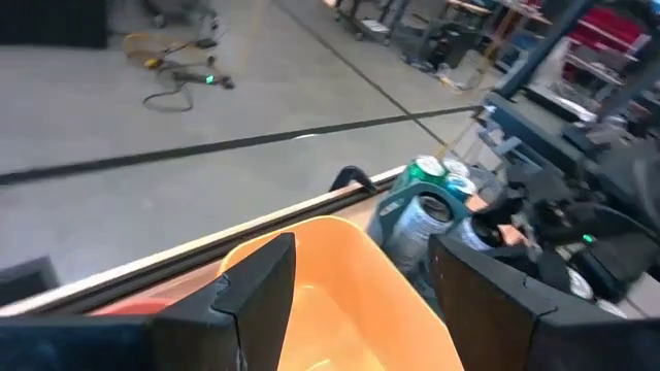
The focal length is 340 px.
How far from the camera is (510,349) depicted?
0.07 meters

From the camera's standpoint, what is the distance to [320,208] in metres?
0.57

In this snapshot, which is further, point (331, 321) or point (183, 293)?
point (331, 321)

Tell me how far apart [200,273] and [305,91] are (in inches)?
97.78

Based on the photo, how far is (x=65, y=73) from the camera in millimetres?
1844

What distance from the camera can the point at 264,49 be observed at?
3.00 m

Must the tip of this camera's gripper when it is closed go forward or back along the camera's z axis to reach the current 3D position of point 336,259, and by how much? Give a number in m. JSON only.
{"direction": "forward", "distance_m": 0.323}

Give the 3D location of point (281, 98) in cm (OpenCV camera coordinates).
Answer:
(-38.9, -67.9, 250.5)

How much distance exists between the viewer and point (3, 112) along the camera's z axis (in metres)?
1.51

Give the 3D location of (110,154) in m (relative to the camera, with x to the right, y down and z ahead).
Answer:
(-1.051, -0.165, 1.567)

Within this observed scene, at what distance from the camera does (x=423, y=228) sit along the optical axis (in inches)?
16.81

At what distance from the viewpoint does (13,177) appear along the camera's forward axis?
1.31 m

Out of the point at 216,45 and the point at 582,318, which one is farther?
the point at 216,45

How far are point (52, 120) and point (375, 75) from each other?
277.4 cm

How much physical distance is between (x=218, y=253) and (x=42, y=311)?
0.590 feet

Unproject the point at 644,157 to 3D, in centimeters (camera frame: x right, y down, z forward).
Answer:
(31.5, -3.2, 33.5)

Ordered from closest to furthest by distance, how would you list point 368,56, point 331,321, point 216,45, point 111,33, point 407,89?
point 331,321
point 111,33
point 216,45
point 407,89
point 368,56

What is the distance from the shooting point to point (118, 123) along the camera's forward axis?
1.73 metres

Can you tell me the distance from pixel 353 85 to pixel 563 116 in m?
2.28

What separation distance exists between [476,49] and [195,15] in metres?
3.87

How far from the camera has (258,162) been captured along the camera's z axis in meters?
1.90

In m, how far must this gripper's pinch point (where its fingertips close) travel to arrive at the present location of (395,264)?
0.39

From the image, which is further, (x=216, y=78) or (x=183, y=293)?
(x=216, y=78)

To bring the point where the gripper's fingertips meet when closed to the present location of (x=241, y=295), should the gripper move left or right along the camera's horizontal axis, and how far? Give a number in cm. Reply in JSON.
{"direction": "left", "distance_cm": 2.8}

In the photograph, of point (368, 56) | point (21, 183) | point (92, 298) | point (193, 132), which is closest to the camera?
point (92, 298)

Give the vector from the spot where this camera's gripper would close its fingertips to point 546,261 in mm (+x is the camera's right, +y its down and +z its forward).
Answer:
(223, 60, 252)

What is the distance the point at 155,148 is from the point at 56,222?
572 mm
